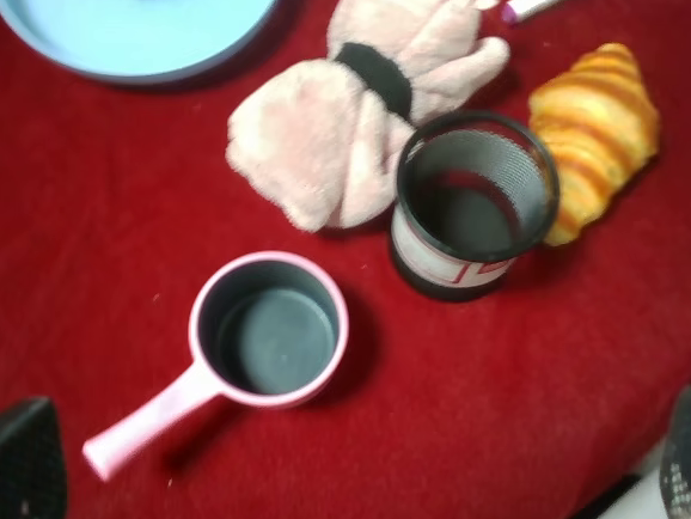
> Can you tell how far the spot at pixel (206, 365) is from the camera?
About 16 inches
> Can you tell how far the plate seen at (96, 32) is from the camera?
About 20 inches
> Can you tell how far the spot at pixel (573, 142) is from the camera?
About 18 inches
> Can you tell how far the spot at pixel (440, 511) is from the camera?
About 17 inches
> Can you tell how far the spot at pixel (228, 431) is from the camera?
About 17 inches
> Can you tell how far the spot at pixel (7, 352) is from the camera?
About 18 inches
